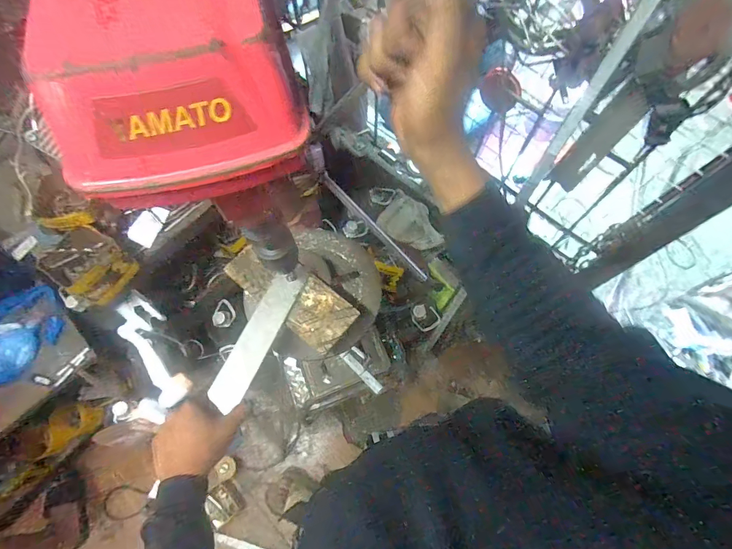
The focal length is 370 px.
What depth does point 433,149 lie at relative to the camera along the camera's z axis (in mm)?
284

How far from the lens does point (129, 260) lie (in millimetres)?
804

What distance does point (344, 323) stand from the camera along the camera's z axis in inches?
23.38

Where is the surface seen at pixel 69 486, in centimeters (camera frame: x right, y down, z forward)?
(-101.2, 72.1, 127.4)

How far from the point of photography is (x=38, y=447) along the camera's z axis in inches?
45.49

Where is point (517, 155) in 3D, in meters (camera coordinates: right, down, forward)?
(0.409, -0.322, 1.006)

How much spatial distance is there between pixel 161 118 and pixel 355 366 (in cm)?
86.6

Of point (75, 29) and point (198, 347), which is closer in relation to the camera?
point (75, 29)

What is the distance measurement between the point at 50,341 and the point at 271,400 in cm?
71.2

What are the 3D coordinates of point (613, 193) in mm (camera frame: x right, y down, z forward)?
(626, -206, 946)

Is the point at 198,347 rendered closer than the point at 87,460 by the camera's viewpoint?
Yes

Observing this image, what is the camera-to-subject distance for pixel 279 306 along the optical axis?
1.976 ft

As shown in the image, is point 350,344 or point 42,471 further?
point 42,471

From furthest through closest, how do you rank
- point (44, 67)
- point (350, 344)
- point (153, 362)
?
point (153, 362) → point (350, 344) → point (44, 67)

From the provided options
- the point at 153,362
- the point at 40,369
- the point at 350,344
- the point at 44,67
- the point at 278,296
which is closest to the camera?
the point at 44,67

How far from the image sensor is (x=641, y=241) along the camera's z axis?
94.3cm

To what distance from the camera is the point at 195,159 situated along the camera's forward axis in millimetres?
236

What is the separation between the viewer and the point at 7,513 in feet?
3.717

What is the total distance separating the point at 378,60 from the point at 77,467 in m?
1.663

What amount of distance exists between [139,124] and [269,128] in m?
0.074

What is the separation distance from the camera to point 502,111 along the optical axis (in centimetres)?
95.4

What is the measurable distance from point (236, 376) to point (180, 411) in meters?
0.084

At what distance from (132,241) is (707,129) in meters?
1.174
